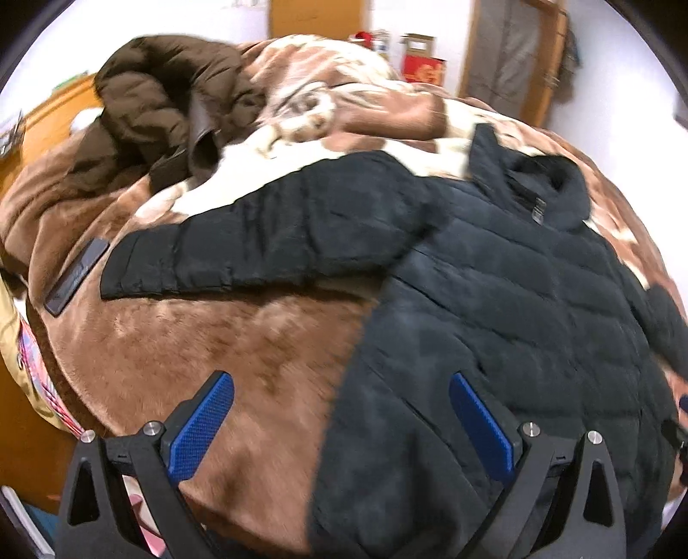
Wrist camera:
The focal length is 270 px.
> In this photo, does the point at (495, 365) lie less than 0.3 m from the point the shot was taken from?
Yes
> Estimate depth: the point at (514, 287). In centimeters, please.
~24.7 cm
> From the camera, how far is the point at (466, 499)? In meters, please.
~0.124 m
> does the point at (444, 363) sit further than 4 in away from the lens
Yes
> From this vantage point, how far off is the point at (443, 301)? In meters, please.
~0.228 m
